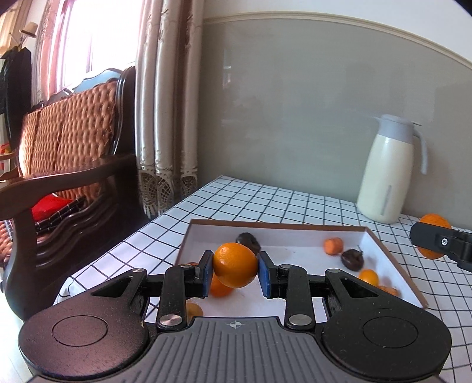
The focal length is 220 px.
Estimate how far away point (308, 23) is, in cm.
46.0
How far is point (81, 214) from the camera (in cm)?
59.9
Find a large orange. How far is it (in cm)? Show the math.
Location: (235, 264)
Edges: (221, 244), (247, 283)
Apparent span = √((247 − 221)² + (283 − 244)²) = 47 px
True span ≈ 3.0 cm
Distance from the camera = focal length × true span / apparent span = 220 × 3.0 / 47 = 14.0 cm
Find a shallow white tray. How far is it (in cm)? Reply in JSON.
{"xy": [297, 245], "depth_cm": 37.9}
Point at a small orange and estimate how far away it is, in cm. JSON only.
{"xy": [369, 275], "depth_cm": 26.8}
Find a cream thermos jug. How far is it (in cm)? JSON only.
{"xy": [387, 173], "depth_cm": 43.5}
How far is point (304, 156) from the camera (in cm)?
61.8
